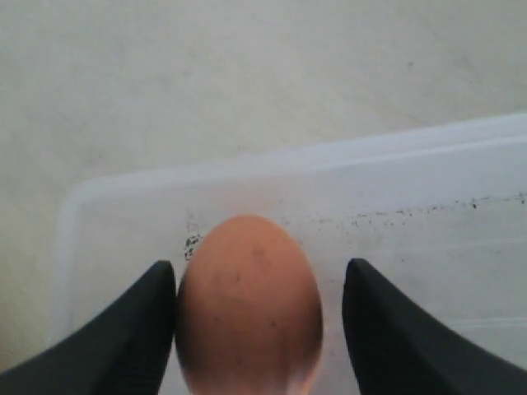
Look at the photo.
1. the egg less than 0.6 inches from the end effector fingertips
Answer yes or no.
No.
